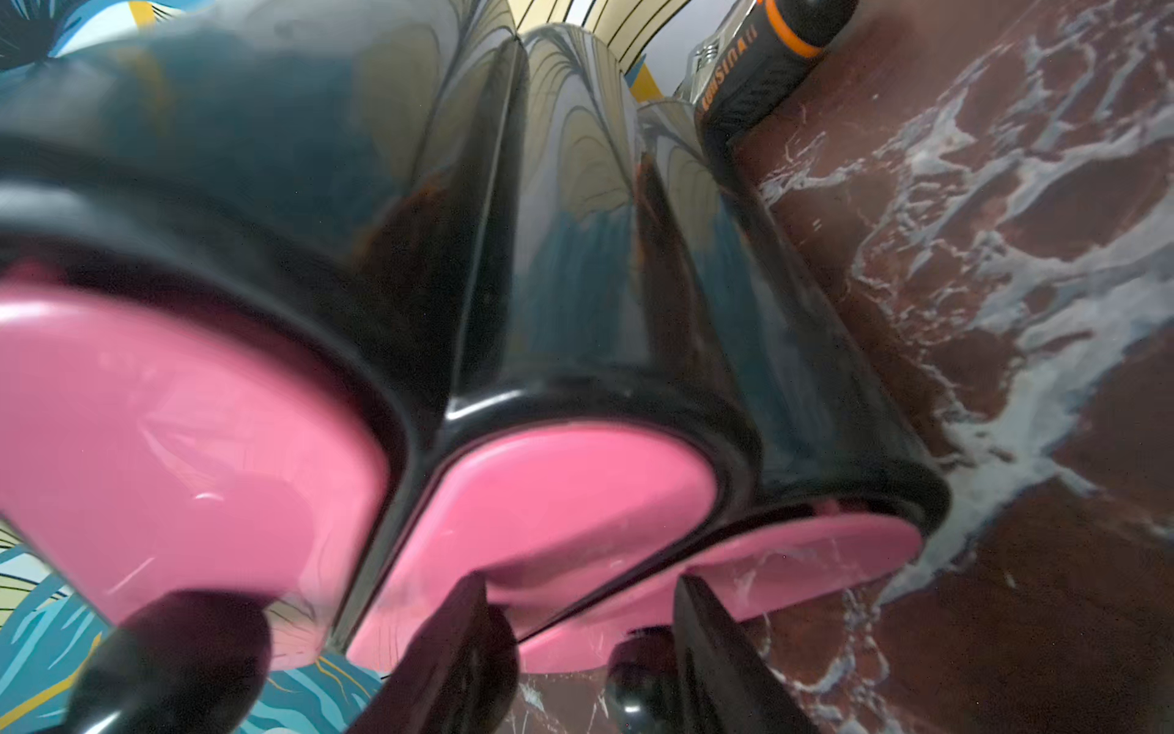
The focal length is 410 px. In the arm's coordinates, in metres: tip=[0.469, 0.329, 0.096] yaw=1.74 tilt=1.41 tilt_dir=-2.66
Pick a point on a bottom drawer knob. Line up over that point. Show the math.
Bottom drawer knob: at (634, 692)
Spot straight below the gripper: (579, 596)
Error right in the picture ≈ -0.033 m (as if seen from straight overhead; perspective puts the point's pixel right of the landing spot)
Error up in the picture ≈ -0.011 m
Picture right, in the arm's axes = (cos(yaw), sin(yaw)) = (cos(1.74), sin(1.74)) = (-0.168, 0.986)
Picture up, in the arm's axes = (-sin(yaw), cos(yaw)) = (-0.986, -0.168)
Move = error right × picture right + error up × picture up = -0.033 × (-0.168, 0.986) + (-0.011) × (-0.986, -0.168) = (0.016, -0.031) m
New position = tip + move = (0.469, 0.329) + (0.016, -0.031) = (0.485, 0.298) m
Distance to move = √(0.016² + (-0.031)²) = 0.035 m
Lined up before moving (within 0.02 m)? 0.035 ≥ 0.02, so no
